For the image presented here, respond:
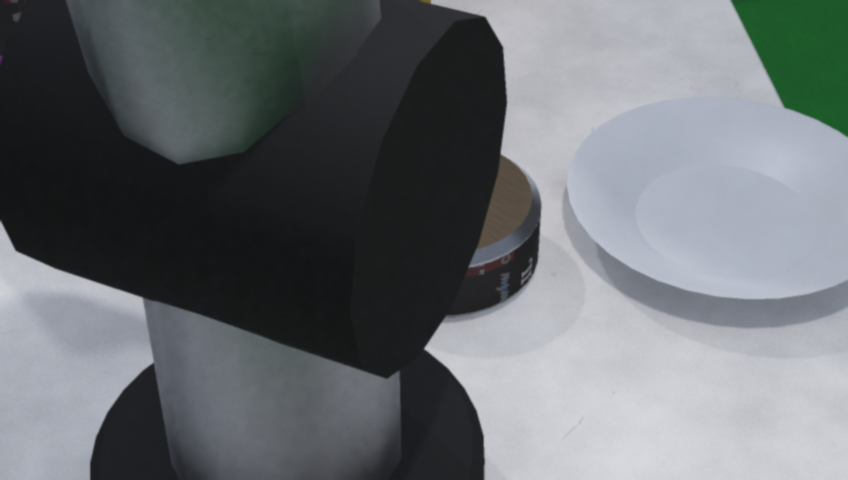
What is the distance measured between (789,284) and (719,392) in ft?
0.196

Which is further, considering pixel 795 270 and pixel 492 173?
pixel 795 270

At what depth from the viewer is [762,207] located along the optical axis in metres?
0.657

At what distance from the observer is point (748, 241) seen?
25.16 inches

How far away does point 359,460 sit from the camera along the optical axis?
47.3cm

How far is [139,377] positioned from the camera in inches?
21.05

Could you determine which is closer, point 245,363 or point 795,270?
point 245,363

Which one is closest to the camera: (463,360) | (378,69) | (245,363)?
(378,69)

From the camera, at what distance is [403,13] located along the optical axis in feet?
1.276

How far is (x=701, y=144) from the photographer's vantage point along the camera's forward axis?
685 millimetres

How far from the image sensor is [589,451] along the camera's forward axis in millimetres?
553

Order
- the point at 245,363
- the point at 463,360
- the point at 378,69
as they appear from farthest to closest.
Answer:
the point at 463,360 → the point at 245,363 → the point at 378,69

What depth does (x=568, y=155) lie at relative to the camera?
694 millimetres

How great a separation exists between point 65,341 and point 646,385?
23.6 cm

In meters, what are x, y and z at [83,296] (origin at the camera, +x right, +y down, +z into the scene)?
(-0.144, 0.024, 0.620)

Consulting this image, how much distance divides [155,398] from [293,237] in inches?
6.97

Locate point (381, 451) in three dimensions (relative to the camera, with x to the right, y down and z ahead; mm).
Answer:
(-14, 69, 482)

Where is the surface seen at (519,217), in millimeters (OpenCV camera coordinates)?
(39, -9, 604)

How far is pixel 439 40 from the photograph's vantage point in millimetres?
379

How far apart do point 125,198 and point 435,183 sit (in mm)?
84

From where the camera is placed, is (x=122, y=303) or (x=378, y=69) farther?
(x=122, y=303)

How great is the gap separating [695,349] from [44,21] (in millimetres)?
307

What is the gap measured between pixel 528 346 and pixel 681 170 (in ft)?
0.444
